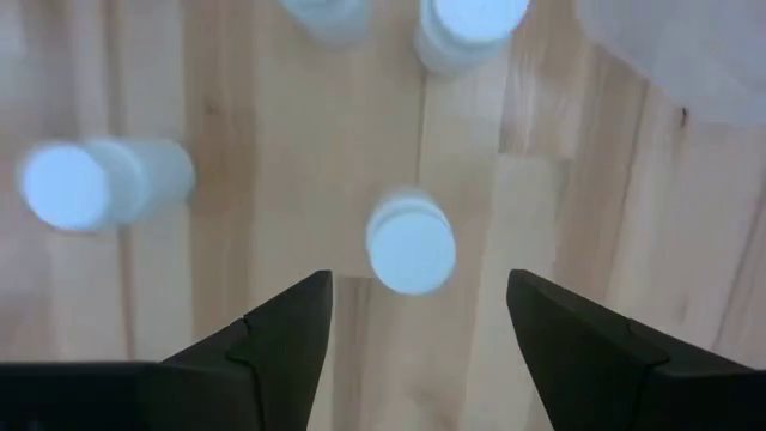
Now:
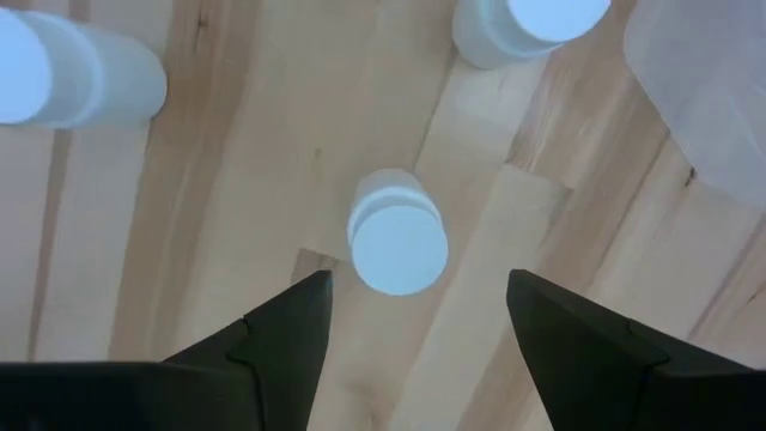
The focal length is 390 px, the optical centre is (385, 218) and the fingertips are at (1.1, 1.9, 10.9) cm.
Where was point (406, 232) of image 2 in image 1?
[412, 235]
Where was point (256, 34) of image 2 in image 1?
[255, 104]
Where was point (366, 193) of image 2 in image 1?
[376, 211]
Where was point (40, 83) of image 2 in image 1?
[98, 193]
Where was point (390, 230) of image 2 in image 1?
[399, 237]
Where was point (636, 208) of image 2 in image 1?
[638, 162]
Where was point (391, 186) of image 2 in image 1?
[395, 199]
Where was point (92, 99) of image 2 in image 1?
[141, 194]
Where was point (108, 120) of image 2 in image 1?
[155, 206]
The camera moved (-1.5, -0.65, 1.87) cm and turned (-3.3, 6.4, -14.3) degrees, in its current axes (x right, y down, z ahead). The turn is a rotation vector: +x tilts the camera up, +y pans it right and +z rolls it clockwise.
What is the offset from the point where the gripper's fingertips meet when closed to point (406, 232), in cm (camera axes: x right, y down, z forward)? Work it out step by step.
Same point in image 1: (412, 235)
Lens distortion: small
Without the rotation = (412, 235) rotated by (3.3, -6.4, 14.3) degrees = (367, 213)
Shift in x = 367 - 406 = -39 px
Pixels from centre = 367 - 385 = -18 px
Depth = (focal length * move right - pixels from centre * move ahead) / shift = (390 * (-1.5) - (-18) * 1.87) / (-39) = (-585 - (-33.66)) / (-39) = -551.34 / (-39) = 14.1 cm
Right of the camera = (x - centre x) * depth / focal length = (406 - 385) * 14.1 / 390 = 0.8 cm
Down from the camera = (y - centre y) * depth / focal length = (232 - 218) * 14.1 / 390 = 0.5 cm
Offset = (right, down, depth) - fingertips = (0.8, 0.5, 14.1) - (1.1, 1.9, 10.9) = (-0.3, -1.4, 3.2) cm
Would the fingertips close on that exact spot? no
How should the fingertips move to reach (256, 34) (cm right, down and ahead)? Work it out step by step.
Same point in image 1: (255, 104)
Lens distortion: small
Without the rotation = (255, 104) rotated by (3.3, -6.4, 14.3) degrees = (239, 38)
Shift in x = 239 - 256 = -17 px
Pixels from centre = 239 - 385 = -146 px
Depth = (focal length * move right - pixels from centre * move ahead) / shift = (390 * (-1.5) - (-146) * 1.87) / (-17) = (-585 - (-273.02)) / (-17) = -311.98 / (-17) = 18.4 cm
Right of the camera = (x - centre x) * depth / focal length = (256 - 385) * 18.4 / 390 = -6.1 cm
Down from the camera = (y - centre y) * depth / focal length = (34 - 218) * 18.4 / 390 = -8.7 cm
Offset = (right, down, depth) - fingertips = (-6.1, -8.7, 18.4) - (1.1, 1.9, 10.9) = (-7.2, -10.6, 7.5) cm
Would the fingertips close on that exact spot? no
